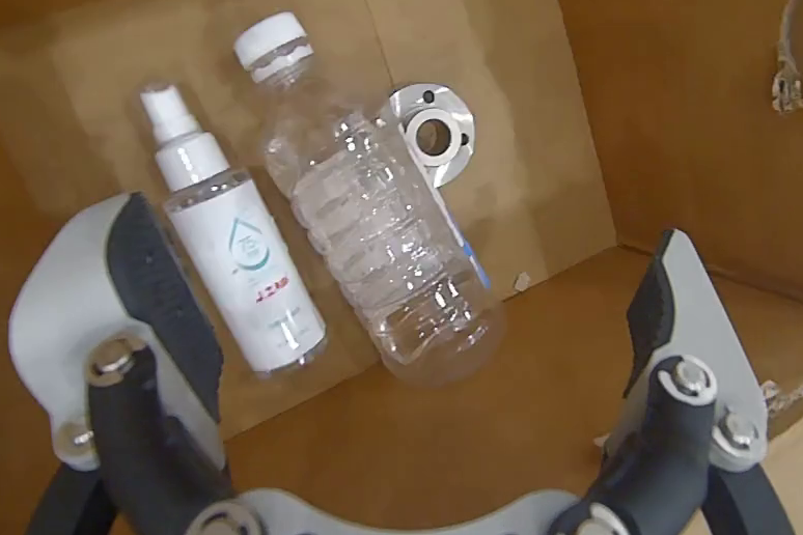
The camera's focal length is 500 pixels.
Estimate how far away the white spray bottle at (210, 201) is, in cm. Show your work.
Real size ≈ 13.4 cm
Opposite edges: (151, 87), (297, 365)
Apparent size = √((297 − 151)² + (365 − 87)²) = 314 px
Distance from the camera = focal length × real size / apparent size = 500 × 13.4 / 314 = 21.3 cm
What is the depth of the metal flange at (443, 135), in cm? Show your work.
Real size ≈ 5.0 cm
Opposite edges: (411, 84), (464, 169)
Apparent size = √((464 − 411)² + (169 − 84)²) = 100 px
Distance from the camera = focal length × real size / apparent size = 500 × 5.0 / 100 = 25.0 cm
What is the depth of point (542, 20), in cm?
28.2
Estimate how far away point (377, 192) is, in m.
0.21
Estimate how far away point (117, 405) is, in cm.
7.0
